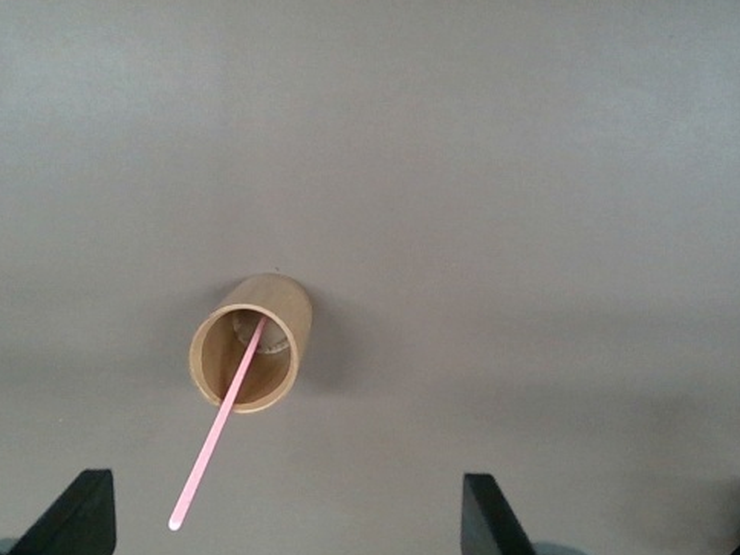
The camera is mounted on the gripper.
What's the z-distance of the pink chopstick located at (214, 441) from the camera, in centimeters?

38.7 centimeters

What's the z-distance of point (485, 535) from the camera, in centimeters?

12.6 centimeters

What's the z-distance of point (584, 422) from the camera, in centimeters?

56.4 centimeters

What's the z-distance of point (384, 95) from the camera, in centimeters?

50.4 centimeters

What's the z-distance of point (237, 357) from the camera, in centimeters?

50.7 centimeters

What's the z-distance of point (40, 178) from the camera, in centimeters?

51.4 centimeters

